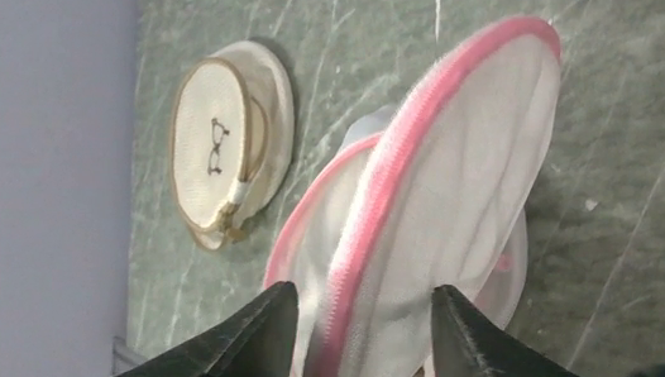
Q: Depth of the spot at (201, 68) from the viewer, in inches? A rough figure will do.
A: 21 in
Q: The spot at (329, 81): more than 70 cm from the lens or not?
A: no
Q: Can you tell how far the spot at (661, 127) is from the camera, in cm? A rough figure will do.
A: 26 cm
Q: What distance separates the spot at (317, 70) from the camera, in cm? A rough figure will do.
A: 47 cm
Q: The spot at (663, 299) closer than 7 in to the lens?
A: no
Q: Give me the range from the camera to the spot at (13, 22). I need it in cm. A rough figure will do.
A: 69 cm
